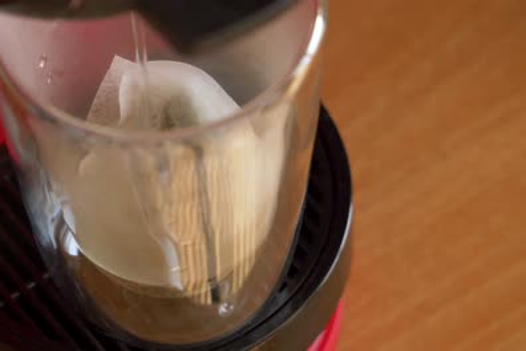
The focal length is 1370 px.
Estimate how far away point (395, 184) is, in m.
0.447
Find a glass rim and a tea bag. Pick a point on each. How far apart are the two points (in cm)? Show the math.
Glass rim: at (157, 136), depth ≈ 30.6 cm
Tea bag: at (174, 185), depth ≈ 32.5 cm
Gap in the image plane ≈ 1.2 cm
Depth gap = 32.5 - 30.6 = 1.9 cm
Total distance = √(gap in the image plane² + depth gap²) = √(1.2² + 1.9²) = 2.2 cm
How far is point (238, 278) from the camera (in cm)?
37.8
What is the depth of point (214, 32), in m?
0.274
